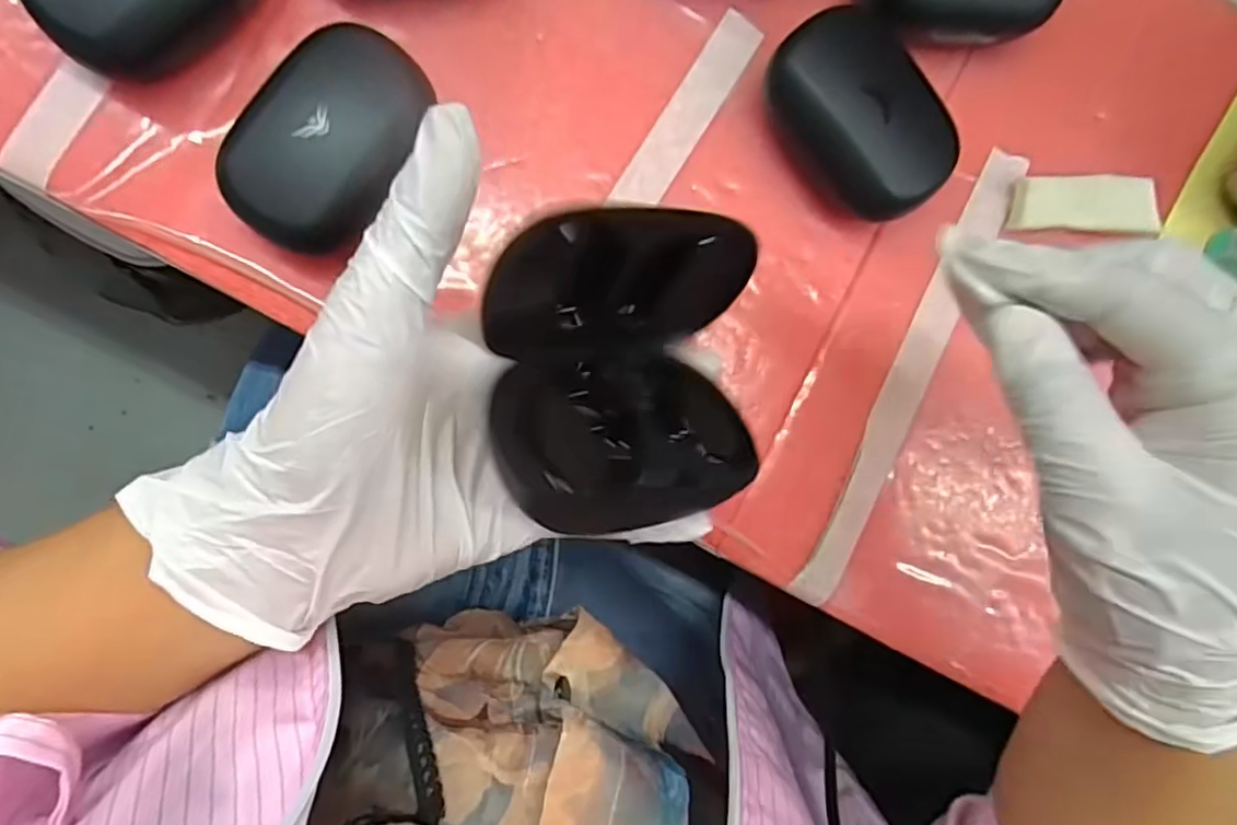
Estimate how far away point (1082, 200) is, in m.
0.29
